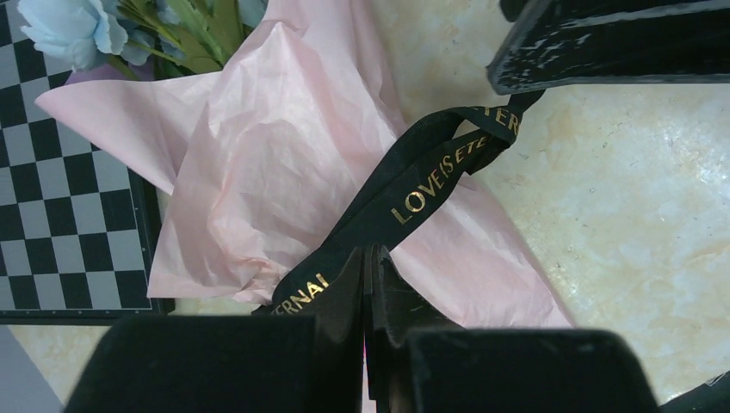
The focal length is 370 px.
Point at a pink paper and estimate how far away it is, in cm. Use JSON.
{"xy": [290, 120], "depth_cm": 20.6}
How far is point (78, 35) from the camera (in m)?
0.211
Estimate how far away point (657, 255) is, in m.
0.227
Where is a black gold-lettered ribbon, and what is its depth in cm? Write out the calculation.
Pixel: (411, 182)
Opposite edges: (372, 172), (419, 224)
Size in the image = √((419 - 372)² + (224 - 172)²) = 70 px
Physical size ≈ 3.4 cm
Depth = focal length · physical size / size in the image = 370 · 3.4 / 70 = 18.0 cm
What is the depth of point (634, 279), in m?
0.232
